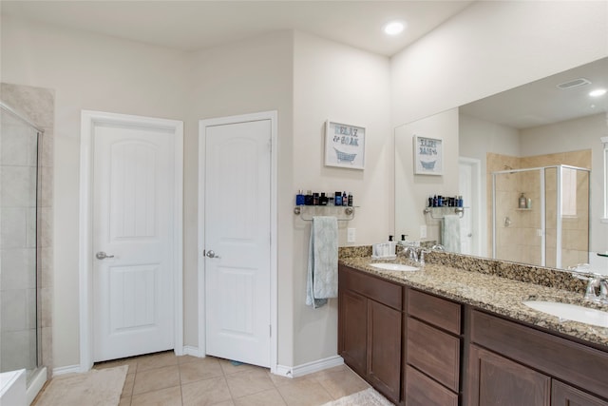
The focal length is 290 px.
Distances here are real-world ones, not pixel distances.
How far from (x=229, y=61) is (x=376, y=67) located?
4.38ft

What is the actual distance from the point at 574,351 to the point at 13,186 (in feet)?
10.7

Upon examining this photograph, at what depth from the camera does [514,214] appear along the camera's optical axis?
179 cm

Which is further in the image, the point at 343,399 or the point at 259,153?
the point at 259,153

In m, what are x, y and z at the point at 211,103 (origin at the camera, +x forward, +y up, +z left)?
(2.53, 0.89, 0.82)

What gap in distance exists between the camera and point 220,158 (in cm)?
249

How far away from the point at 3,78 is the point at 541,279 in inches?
152

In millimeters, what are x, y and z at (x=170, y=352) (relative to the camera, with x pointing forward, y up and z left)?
(2613, -1367, 1223)

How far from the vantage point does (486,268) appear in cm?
189

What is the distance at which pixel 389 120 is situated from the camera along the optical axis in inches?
107

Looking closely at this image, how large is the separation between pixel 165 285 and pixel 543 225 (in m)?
2.88

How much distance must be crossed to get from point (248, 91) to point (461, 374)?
2398mm

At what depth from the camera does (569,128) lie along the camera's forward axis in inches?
61.4

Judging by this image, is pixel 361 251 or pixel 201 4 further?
pixel 361 251

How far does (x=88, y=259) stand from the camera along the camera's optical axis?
7.61ft

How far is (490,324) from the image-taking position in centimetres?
128

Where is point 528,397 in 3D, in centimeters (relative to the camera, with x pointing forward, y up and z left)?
(114, -78, -89)

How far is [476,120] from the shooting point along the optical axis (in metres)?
2.02

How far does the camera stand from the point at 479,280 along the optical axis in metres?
1.70

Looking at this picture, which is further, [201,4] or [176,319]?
[176,319]

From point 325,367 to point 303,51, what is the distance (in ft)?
8.52
